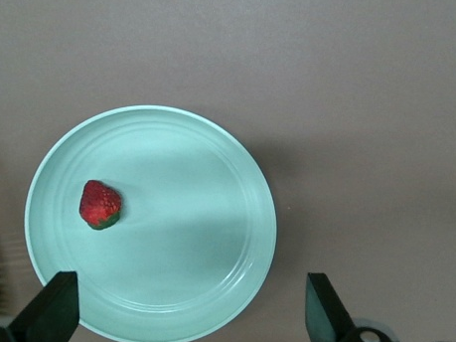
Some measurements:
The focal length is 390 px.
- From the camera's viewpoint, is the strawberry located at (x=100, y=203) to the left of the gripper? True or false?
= true
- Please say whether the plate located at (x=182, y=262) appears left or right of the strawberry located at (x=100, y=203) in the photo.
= right
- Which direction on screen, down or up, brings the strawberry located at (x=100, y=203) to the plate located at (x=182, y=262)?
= down
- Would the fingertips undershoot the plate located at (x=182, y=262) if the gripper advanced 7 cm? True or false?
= true
